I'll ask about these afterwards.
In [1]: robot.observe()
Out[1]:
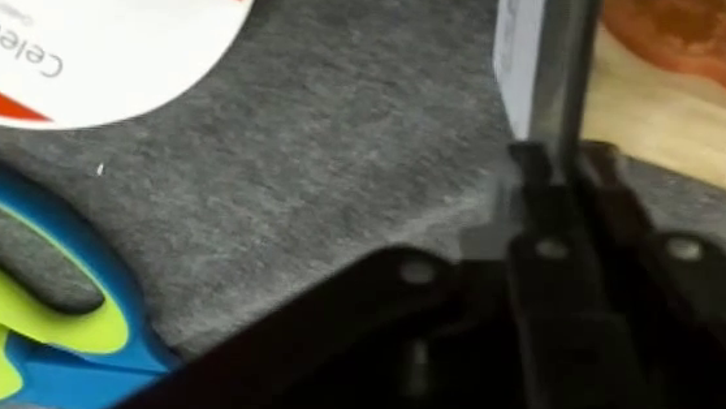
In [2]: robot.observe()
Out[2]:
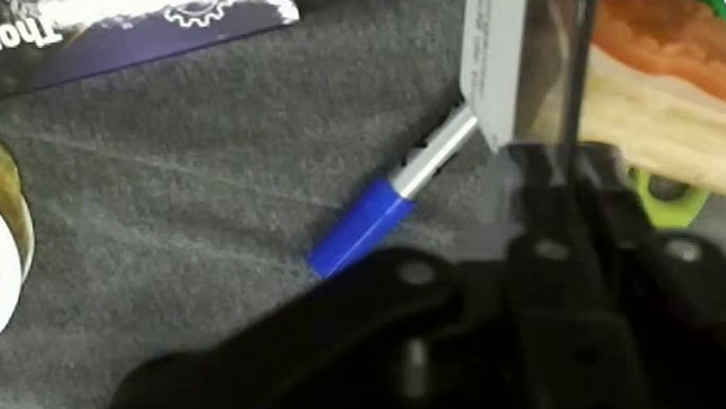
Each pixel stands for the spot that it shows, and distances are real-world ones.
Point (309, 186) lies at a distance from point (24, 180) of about 106 mm.
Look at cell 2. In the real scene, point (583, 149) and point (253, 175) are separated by 218 mm, point to point.
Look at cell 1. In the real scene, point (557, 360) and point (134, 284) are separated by 198 mm, point to point.
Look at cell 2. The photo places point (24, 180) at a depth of 361 mm.
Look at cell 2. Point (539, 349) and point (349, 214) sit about 275 mm from each other.
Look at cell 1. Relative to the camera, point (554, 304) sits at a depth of 111 mm.
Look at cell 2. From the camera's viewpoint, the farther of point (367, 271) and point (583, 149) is point (583, 149).
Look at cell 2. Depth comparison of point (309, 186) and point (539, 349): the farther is point (309, 186).
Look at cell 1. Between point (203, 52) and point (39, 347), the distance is 118 mm.
